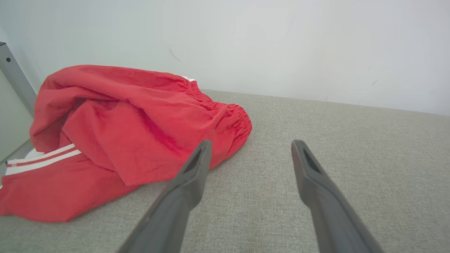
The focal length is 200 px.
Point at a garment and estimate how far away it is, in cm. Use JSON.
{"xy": [129, 127], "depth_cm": 18.7}
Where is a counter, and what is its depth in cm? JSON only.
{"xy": [398, 189], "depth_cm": 23.5}
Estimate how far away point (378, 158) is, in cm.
27.4
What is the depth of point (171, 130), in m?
0.190
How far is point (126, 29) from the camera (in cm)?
51.4
